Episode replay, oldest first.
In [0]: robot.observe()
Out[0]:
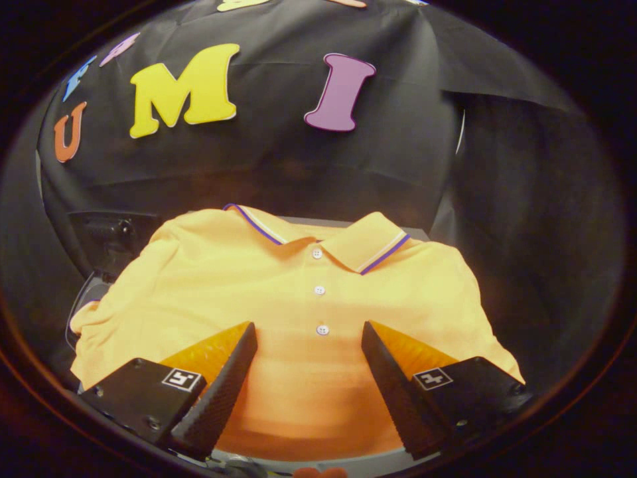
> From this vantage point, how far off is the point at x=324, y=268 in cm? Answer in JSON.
{"result_cm": 17.0}
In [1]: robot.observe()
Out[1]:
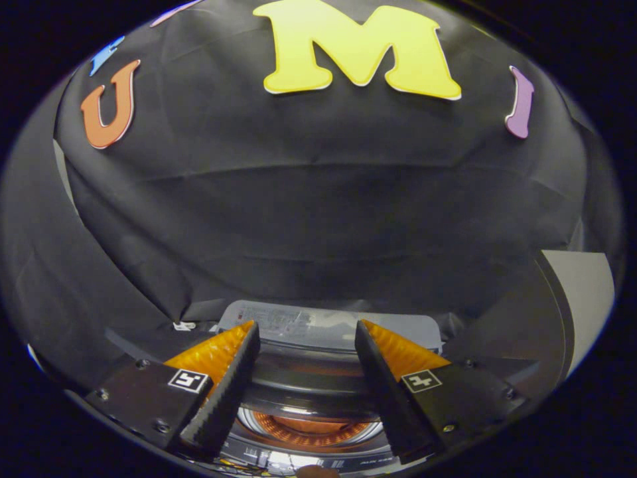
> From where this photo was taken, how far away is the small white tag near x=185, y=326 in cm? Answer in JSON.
{"result_cm": 88.0}
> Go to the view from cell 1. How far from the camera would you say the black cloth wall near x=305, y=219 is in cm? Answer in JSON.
{"result_cm": 51.1}
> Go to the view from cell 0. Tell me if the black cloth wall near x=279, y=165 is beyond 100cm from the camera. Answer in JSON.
{"result": false}
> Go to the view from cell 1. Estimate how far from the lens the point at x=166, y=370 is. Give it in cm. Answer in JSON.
{"result_cm": 5.8}
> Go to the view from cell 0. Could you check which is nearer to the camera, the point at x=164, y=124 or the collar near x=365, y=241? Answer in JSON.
{"result": "collar near x=365, y=241"}
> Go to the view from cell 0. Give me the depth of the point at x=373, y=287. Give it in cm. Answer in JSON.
{"result_cm": 16.0}
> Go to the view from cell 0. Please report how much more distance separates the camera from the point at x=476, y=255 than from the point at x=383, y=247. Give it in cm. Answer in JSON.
{"result_cm": 26.3}
